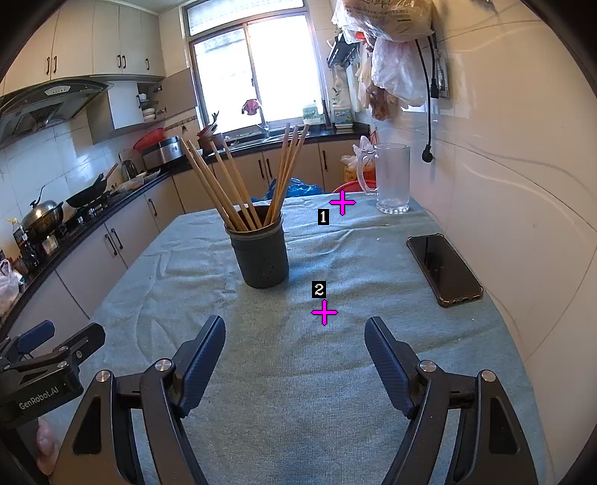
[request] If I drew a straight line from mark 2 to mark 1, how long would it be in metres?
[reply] 0.354
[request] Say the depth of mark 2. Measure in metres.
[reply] 0.286
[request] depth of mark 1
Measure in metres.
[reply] 0.560
